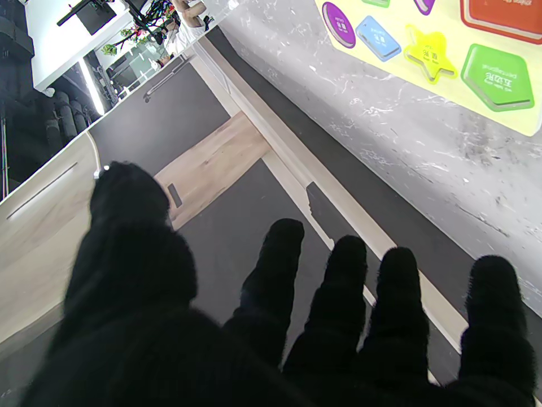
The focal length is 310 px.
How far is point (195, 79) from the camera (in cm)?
97.9
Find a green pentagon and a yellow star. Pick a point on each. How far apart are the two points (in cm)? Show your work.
Green pentagon: at (497, 78), depth: about 18.7 cm
Yellow star: at (429, 54), depth: about 22.2 cm
Offset in the image plane: about 4.0 cm
Depth offset = 22.2 - 18.7 = 3.5 cm
Total distance = sqrt(offset in the image plane^2 + depth offset^2) = sqrt(4.0^2 + 3.5^2) = 5.3 cm
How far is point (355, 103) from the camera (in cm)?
42.7
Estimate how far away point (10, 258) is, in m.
0.83
